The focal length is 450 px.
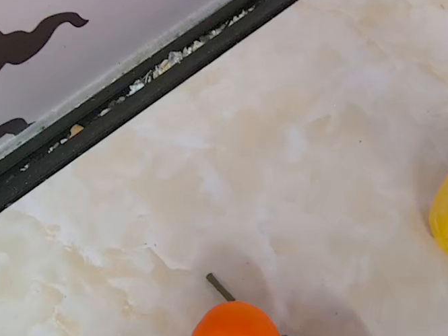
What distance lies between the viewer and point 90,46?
0.307 m

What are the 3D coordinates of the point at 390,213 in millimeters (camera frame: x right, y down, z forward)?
(92, 25, 268)

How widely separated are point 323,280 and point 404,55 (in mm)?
156

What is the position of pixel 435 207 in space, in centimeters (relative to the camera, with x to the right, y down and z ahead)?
(10.8, 2.0, 25.0)

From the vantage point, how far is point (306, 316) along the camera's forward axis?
9.44 inches

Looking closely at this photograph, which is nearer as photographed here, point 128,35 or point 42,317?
point 42,317

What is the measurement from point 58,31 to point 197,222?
0.477ft

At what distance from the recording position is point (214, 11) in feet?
1.159

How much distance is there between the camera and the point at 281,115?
0.952 feet

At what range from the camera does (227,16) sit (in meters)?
0.344

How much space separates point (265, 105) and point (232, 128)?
0.087ft

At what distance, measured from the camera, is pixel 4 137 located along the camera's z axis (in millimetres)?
305

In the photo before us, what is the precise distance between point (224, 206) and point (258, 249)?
0.030m

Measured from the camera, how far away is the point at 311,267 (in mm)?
251

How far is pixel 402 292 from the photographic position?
9.83 inches

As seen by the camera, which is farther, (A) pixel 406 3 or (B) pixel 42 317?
(A) pixel 406 3

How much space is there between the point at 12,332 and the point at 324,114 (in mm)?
217

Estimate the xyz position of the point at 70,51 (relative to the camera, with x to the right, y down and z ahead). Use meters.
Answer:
(-0.105, -0.074, 0.299)

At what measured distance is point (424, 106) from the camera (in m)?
0.300

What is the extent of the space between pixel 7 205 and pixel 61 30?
11.0 centimetres
